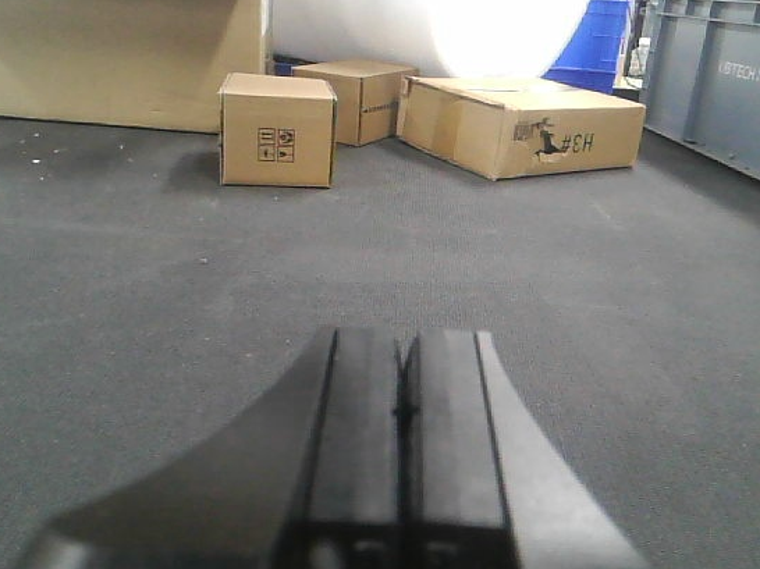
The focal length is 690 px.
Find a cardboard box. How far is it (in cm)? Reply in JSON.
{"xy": [503, 128], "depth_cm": 80.6}
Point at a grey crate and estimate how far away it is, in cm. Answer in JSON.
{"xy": [746, 85], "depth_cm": 92.9}
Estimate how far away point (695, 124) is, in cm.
105.4
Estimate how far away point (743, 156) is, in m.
0.94
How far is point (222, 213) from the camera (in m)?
0.64
